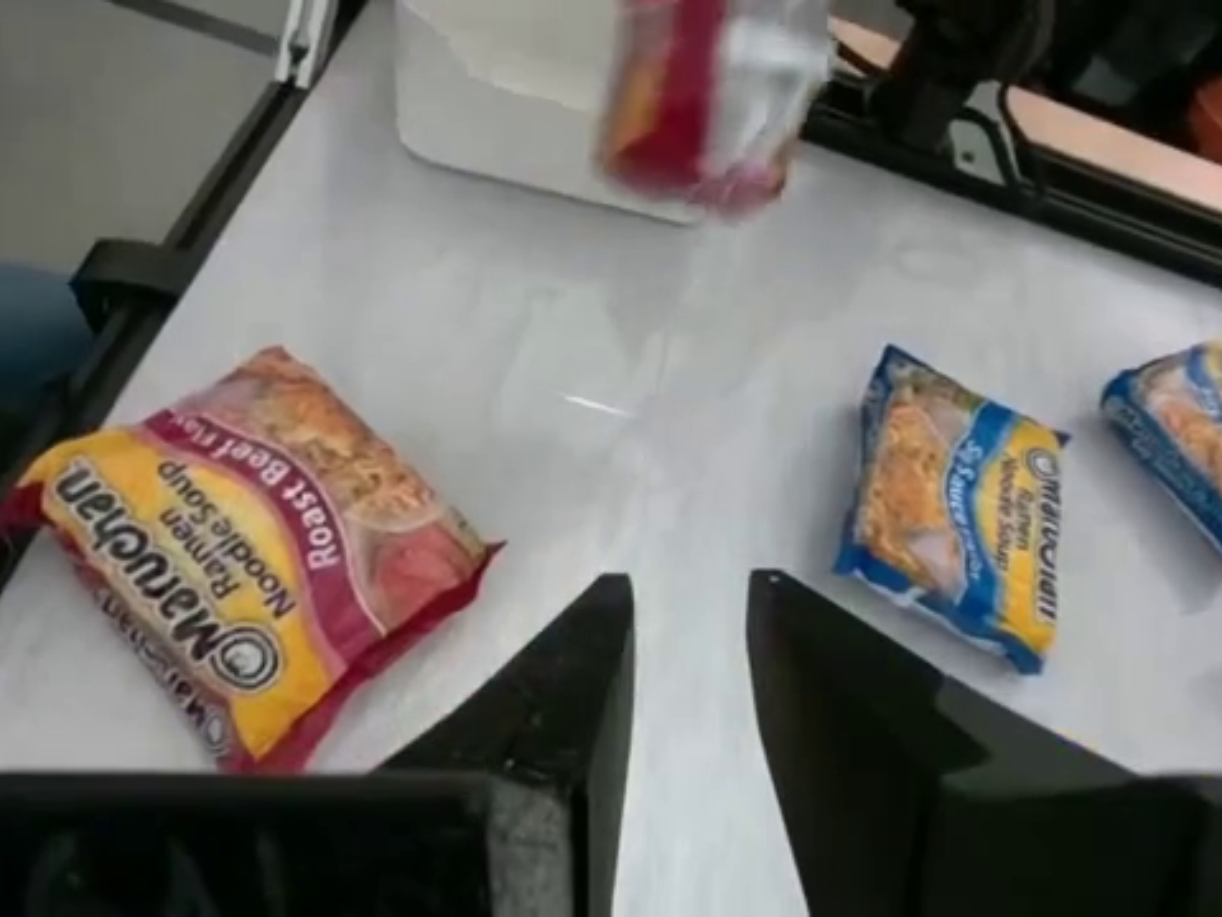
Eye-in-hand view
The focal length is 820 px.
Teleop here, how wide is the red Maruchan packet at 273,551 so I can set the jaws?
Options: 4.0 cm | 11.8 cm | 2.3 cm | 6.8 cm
11.8 cm

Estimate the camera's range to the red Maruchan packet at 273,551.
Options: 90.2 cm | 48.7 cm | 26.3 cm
26.3 cm

